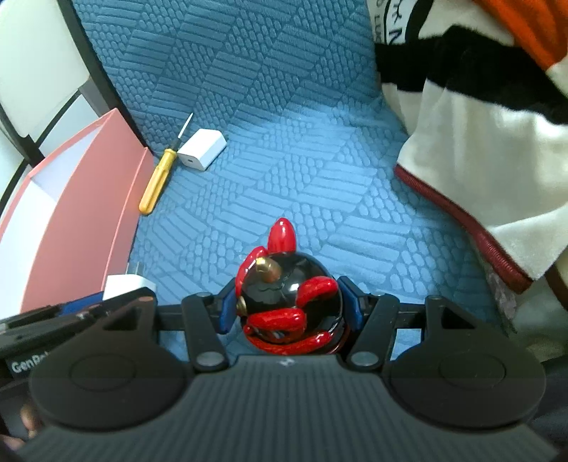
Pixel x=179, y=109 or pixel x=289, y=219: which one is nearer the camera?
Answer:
Pixel x=289, y=219.
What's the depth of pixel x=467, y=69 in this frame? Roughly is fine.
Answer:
135mm.
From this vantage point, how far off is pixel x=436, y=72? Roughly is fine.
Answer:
168mm.
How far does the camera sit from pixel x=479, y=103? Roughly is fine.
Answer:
134mm.
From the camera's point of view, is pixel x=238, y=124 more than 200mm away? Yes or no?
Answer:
Yes.
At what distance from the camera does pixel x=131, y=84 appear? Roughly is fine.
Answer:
283mm.
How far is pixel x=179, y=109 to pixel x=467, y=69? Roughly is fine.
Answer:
358mm.
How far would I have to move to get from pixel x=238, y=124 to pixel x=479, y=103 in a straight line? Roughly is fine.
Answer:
311mm.
